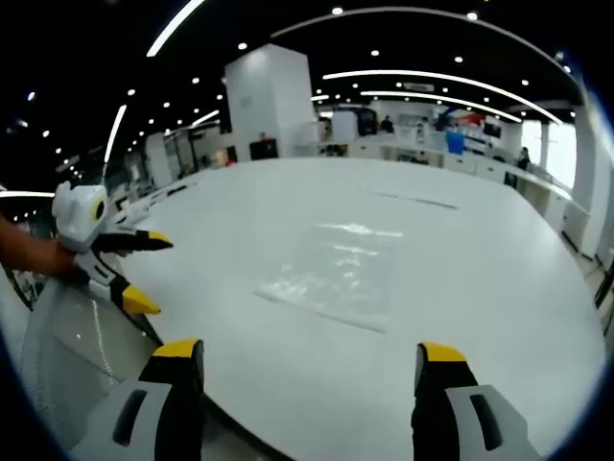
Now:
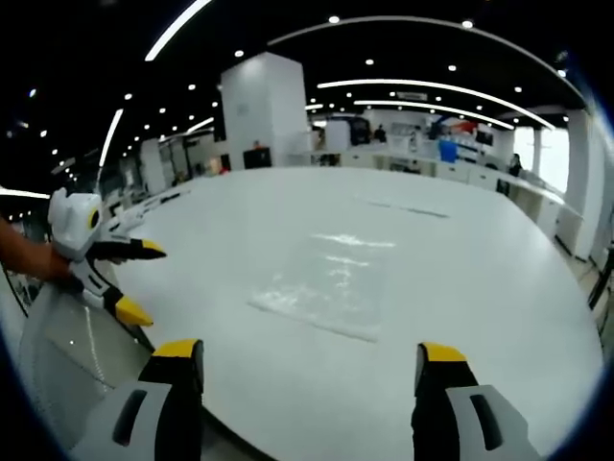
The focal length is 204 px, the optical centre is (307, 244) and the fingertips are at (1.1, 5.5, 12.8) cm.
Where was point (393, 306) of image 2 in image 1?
[402, 297]
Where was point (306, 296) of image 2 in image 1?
[314, 285]
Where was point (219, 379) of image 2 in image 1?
[223, 372]
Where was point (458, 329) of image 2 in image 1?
[464, 322]
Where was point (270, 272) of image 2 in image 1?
[278, 262]
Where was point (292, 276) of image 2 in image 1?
[299, 265]
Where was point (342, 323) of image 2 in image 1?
[350, 312]
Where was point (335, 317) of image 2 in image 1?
[343, 307]
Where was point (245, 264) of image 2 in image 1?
[252, 254]
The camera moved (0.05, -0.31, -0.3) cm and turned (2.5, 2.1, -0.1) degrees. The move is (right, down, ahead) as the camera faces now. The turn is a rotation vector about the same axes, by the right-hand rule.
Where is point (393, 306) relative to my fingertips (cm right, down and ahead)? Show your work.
Same point in image 1: (402, 297)
Lens distortion: small
With the camera's turn undone = (402, 297) rotated by (-2.5, -2.1, 0.1) degrees = (394, 306)
Disparity in x = 394 − 393 = 1 px, too small to triangulate
Depth by eye ≈ 23.1 cm
Right of the camera ≈ 10.9 cm
Down from the camera ≈ 7.8 cm
Offset = (right, down, depth) − fingertips = (10.9, 7.8, 23.1) − (1.1, 5.5, 12.8) = (9.8, 2.3, 10.3) cm
Between the fingers? no
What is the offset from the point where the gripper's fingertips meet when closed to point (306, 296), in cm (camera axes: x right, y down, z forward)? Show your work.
Same point in image 1: (314, 285)
Lens distortion: small
With the camera's turn undone = (314, 285) rotated by (-2.5, -2.1, 0.1) degrees = (306, 294)
Disparity in y = 294 − 296 = -2 px, too small to triangulate
Depth by eye ≈ 26.4 cm
Right of the camera ≈ -0.1 cm
Down from the camera ≈ 6.9 cm
Offset = (right, down, depth) − fingertips = (-0.1, 6.9, 26.4) − (1.1, 5.5, 12.8) = (-1.2, 1.4, 13.6) cm
Between the fingers? no
